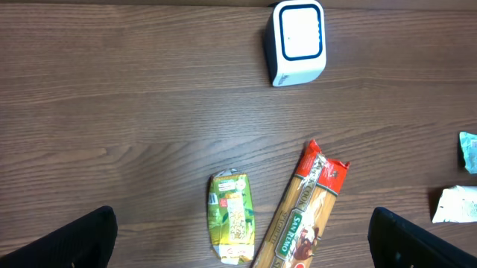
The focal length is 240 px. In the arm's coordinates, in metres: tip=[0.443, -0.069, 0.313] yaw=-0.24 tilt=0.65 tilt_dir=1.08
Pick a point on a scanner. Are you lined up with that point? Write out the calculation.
Scanner: at (297, 42)
Going straight down, the gripper lands at: (203, 186)
Gap right in the picture ≈ 0.139 m
Gap up in the picture ≈ 0.232 m
Picture right, in the arm's axes = (cos(yaw), sin(yaw)) = (cos(-0.24), sin(-0.24)) = (0.971, -0.238)
Picture up, in the arm's axes = (-sin(yaw), cos(yaw)) = (0.238, 0.971)
Move = gap right × picture right + gap up × picture up = 0.139 × (0.971, -0.238) + 0.232 × (0.238, 0.971) = (0.190, 0.192) m
Goal = tip + move = (0.443, -0.069) + (0.190, 0.192) = (0.633, 0.123) m
Length of the move = √(0.190² + 0.192²) = 0.270 m
Lined up (within 0.02 m)? 0.270 ≥ 0.02, so no
